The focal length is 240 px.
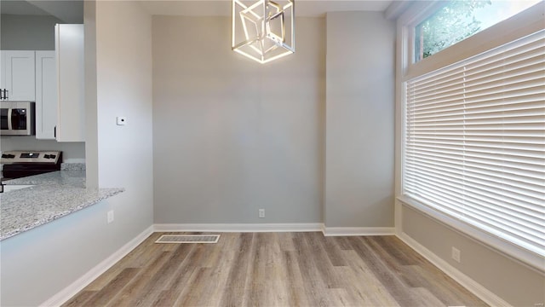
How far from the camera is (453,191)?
7.80 ft

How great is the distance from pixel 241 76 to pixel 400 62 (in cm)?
220

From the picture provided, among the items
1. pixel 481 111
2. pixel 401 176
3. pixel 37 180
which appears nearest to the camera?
pixel 481 111

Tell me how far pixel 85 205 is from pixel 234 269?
1.48 m

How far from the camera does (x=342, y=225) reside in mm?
3359

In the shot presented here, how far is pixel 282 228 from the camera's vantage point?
137 inches

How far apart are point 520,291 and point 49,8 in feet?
16.6

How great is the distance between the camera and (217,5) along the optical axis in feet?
10.2

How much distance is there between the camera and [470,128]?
2.16 metres

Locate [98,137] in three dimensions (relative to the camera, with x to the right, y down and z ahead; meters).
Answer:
(-1.73, -0.16, 2.35)

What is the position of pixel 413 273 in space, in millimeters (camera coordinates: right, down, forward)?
(1429, 1213, 2396)

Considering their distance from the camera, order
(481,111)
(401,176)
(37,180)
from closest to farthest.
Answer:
(481,111)
(37,180)
(401,176)

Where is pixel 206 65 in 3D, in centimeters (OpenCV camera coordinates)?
(-95, -127, 340)

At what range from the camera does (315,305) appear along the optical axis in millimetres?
1935

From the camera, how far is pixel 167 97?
11.2 feet

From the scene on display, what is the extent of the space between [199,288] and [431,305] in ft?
6.49

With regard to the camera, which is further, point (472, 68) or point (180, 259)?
point (180, 259)

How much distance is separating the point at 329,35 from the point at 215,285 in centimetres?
334

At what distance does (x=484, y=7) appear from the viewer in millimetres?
2086

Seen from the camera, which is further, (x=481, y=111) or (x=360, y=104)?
(x=360, y=104)

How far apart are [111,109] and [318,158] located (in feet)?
8.67

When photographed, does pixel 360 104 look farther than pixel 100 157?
Yes

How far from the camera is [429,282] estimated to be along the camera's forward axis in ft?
7.34
